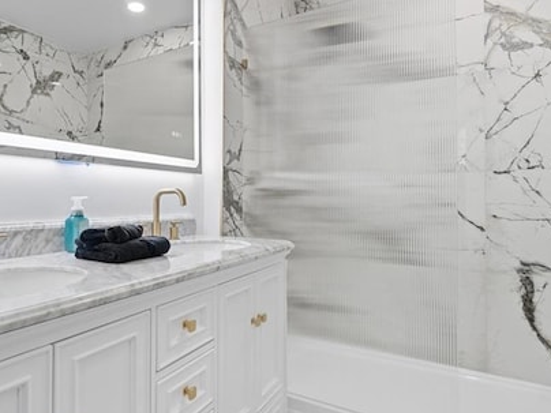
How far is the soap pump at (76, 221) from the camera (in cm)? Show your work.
Edges: (84, 196), (68, 252)
Actual size: about 18.2 cm
Size in pixels = sqrt((84 - 68)^2 + (252 - 196)^2) = 58 px
Focal length: about 390 px
Depth = focal length * actual size / size in pixels = 390 * 18.2 / 58 = 122.4 cm
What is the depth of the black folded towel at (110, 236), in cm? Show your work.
Edges: (77, 238), (143, 232)
Actual size: about 18.1 cm
Size in pixels = sqrt((143 - 77)^2 + (238 - 232)^2) = 66 px
Depth = focal length * actual size / size in pixels = 390 * 18.1 / 66 = 107.0 cm
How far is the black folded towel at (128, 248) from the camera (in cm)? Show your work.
Edges: (75, 255), (170, 247)
Actual size: about 25.7 cm
Size in pixels = sqrt((170 - 75)^2 + (255 - 247)^2) = 95 px
Depth = focal length * actual size / size in pixels = 390 * 25.7 / 95 = 105.5 cm
